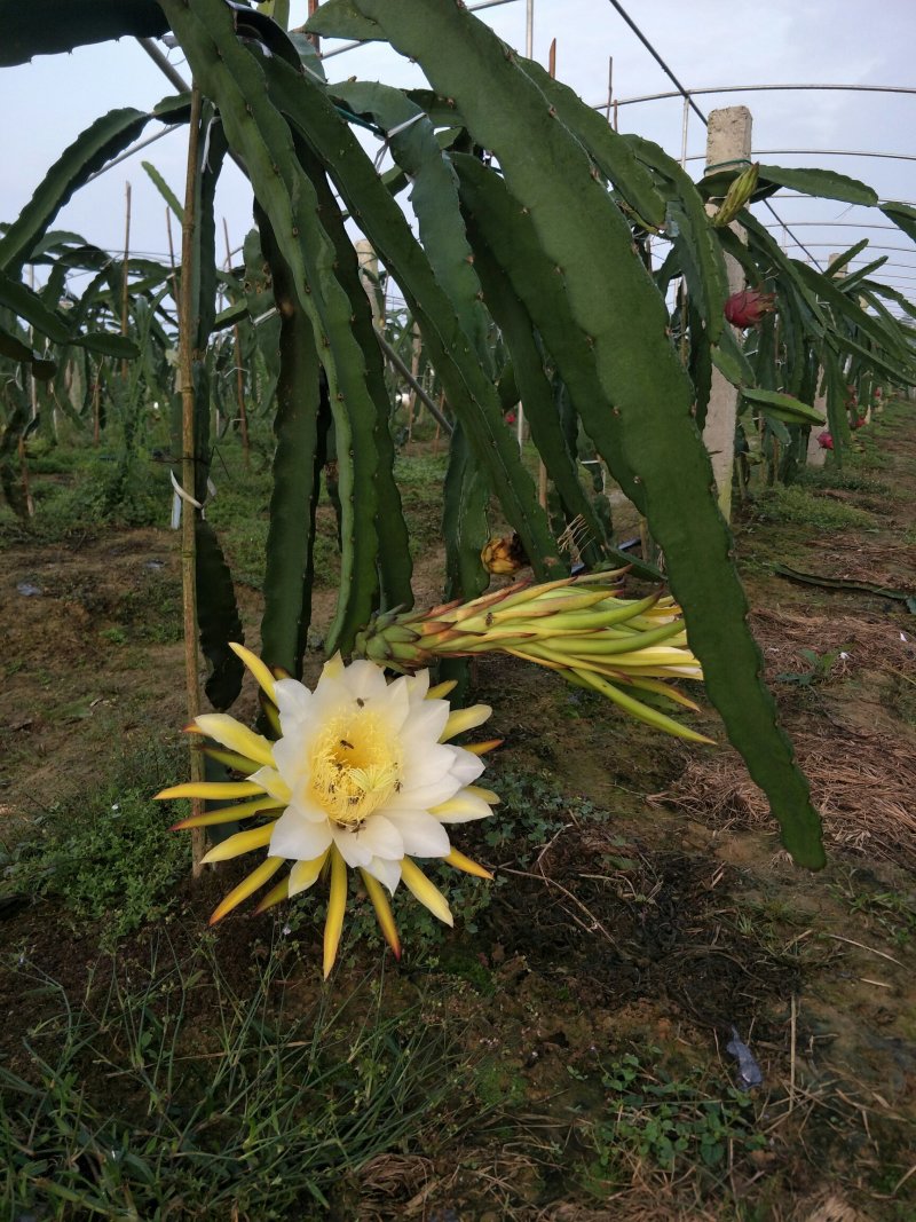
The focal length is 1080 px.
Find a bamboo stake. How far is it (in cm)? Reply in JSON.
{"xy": [190, 458], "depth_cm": 151.2}
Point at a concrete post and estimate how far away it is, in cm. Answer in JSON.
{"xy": [721, 388], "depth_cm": 363.7}
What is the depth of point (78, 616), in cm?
313.0
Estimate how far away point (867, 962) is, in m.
1.56
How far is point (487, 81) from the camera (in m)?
1.21
